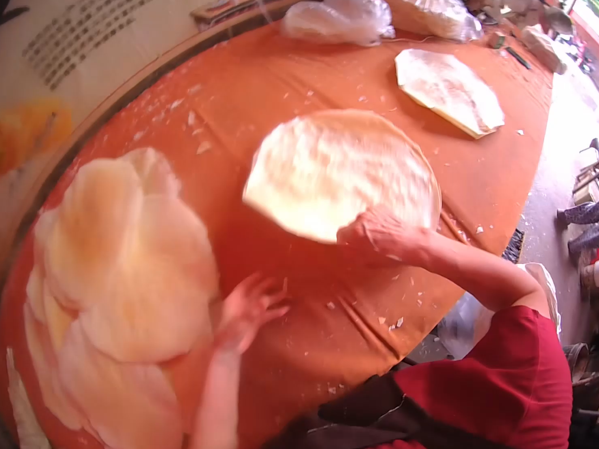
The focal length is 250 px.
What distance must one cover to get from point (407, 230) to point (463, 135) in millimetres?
425

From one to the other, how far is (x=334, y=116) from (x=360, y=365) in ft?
1.630

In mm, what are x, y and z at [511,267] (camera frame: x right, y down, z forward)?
(269, 55, 228)

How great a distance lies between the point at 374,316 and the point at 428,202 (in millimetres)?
246

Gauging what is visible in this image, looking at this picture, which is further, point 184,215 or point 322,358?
point 184,215

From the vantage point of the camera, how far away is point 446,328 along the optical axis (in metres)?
0.813

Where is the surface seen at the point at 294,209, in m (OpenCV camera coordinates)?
(-0.008, -0.025, 0.411)

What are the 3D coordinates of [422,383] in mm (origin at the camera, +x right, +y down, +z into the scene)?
(150, 195, 231)

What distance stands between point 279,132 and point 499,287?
0.471m

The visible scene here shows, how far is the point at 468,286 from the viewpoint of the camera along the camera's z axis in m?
0.250

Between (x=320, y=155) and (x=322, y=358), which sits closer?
(x=322, y=358)

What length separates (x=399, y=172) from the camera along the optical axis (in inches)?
18.44

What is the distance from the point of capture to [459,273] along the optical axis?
0.816ft

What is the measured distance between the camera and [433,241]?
0.865 feet

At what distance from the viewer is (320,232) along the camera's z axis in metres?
0.388

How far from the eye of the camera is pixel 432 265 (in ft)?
0.845

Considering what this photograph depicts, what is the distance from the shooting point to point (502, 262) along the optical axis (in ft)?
0.772

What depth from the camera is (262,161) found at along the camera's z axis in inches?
17.80

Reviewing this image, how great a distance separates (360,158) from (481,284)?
0.334m

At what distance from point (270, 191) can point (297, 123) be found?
0.611 ft

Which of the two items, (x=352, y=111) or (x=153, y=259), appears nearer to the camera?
(x=153, y=259)
